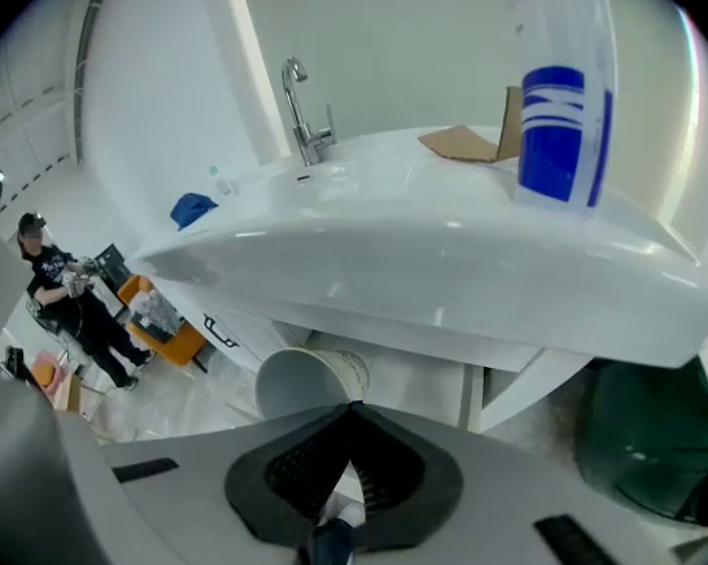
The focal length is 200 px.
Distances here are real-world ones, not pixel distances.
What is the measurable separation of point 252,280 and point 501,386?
0.826ft

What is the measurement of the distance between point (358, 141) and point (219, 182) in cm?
51.1

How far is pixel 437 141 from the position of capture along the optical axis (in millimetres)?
319

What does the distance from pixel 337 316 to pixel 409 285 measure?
12.0 cm

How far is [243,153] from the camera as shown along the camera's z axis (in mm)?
595

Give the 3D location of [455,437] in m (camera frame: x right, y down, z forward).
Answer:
(0.041, 0.061, 0.058)

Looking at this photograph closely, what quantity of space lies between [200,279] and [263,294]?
3.69 inches

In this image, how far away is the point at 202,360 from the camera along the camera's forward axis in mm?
1032

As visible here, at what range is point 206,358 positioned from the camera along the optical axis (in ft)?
3.42

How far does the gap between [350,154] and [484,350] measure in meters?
0.49

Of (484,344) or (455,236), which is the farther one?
(484,344)

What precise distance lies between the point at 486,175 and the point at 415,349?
8.24 inches

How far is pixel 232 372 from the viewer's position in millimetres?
945

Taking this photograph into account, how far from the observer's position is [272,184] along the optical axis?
1.694 feet

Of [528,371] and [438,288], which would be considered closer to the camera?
[438,288]

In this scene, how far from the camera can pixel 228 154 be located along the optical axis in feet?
2.01

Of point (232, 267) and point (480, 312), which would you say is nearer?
point (480, 312)

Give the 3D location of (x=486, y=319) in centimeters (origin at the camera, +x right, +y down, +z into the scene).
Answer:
(5.1, 1.3, 6.5)

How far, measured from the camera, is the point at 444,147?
0.30 metres

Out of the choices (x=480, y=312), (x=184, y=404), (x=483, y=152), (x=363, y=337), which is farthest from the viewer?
(x=184, y=404)

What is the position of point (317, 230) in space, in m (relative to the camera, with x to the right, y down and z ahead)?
(-0.014, -0.020, 0.074)

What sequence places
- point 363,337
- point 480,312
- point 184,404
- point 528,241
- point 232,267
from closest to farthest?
point 528,241 → point 480,312 → point 232,267 → point 363,337 → point 184,404

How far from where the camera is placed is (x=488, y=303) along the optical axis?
0.06 metres
